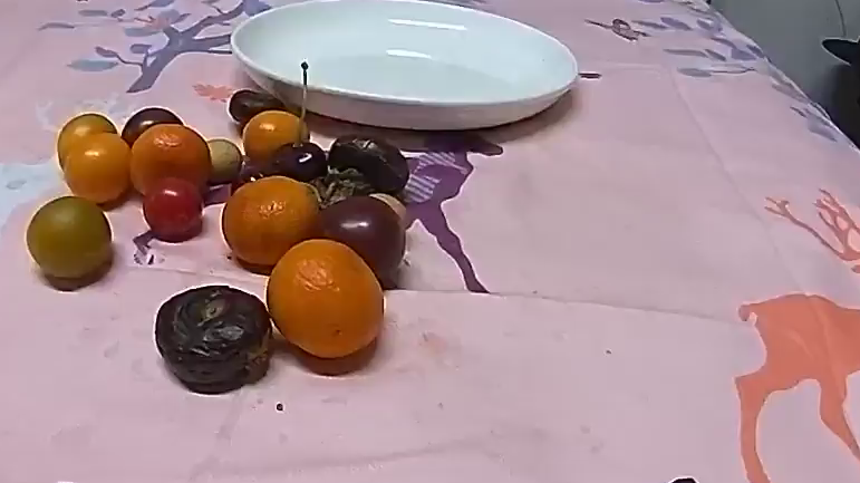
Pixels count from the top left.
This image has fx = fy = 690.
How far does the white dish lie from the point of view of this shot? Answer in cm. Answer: 52.7 centimetres
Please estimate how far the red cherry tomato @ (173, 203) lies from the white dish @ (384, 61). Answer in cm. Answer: 27.4 centimetres
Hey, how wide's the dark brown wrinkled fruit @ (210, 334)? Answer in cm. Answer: 4.1 centimetres
